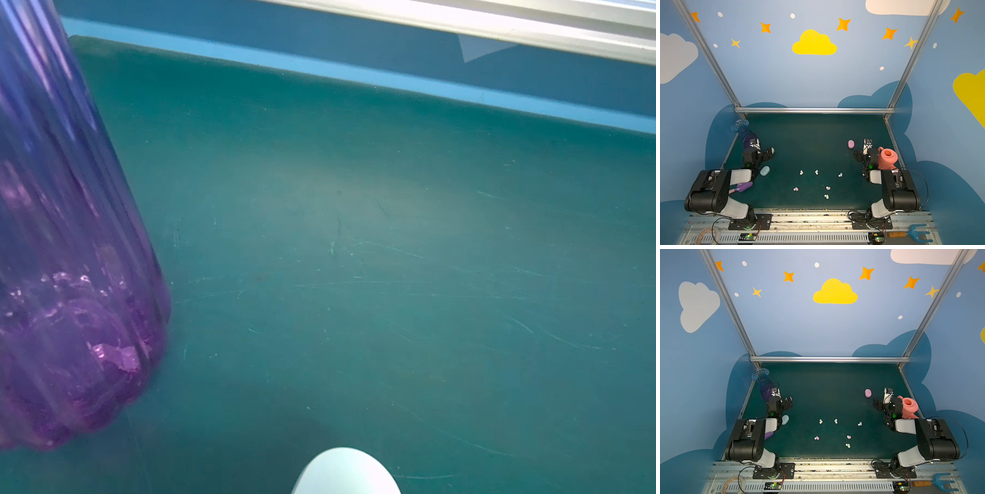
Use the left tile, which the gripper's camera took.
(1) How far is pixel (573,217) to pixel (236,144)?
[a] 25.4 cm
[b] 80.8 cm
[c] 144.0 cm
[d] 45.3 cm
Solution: [a] 25.4 cm
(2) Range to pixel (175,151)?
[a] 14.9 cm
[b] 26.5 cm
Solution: [b] 26.5 cm
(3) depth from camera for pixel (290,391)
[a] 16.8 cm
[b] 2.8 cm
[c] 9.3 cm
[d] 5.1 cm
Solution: [a] 16.8 cm
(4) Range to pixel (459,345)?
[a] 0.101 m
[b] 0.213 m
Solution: [b] 0.213 m
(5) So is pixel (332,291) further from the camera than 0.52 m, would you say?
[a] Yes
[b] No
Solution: [b] No
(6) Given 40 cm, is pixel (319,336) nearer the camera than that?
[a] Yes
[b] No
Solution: [a] Yes
